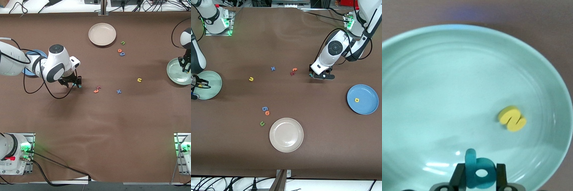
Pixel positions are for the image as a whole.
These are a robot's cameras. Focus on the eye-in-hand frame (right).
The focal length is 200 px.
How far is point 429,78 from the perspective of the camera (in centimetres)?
16.2

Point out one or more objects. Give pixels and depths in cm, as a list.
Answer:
- pale green plate (423,94): 16.9 cm

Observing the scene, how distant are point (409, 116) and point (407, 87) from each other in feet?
0.092

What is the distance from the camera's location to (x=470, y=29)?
13.0cm

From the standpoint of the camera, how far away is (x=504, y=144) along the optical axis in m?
0.195

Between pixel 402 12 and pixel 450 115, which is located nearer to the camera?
pixel 402 12

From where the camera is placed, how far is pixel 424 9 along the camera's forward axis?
145 millimetres

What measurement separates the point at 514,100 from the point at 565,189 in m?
0.157

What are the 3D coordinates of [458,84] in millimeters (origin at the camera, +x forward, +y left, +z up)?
(166, 16, 9)

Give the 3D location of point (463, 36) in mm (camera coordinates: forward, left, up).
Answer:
(140, 9, 41)

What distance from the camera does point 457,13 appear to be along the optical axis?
14.6cm

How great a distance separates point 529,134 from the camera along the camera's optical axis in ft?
0.615

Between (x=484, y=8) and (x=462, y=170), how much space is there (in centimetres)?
12.1

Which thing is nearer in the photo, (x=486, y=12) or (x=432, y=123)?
(x=486, y=12)

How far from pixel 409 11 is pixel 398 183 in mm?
162

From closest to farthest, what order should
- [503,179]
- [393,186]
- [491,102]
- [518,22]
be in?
[503,179]
[518,22]
[491,102]
[393,186]

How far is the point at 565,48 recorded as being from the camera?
161 mm

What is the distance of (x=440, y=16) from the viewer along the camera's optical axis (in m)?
0.147
